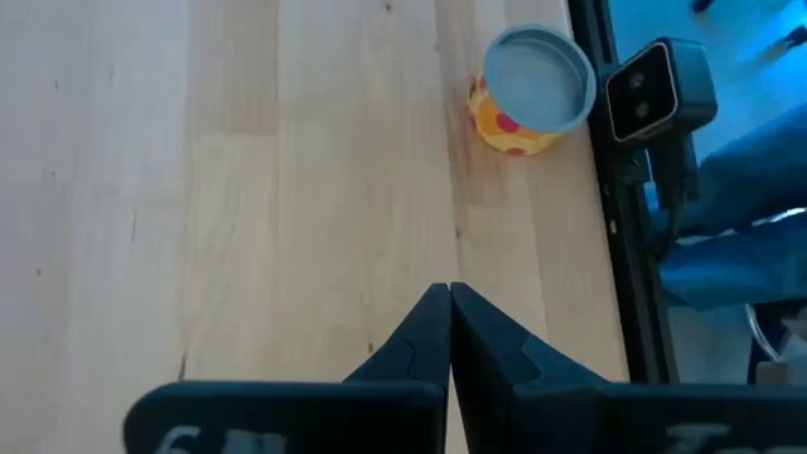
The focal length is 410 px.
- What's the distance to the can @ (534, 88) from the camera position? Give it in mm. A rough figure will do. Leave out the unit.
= 223
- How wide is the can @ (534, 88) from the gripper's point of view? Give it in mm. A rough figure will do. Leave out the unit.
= 62
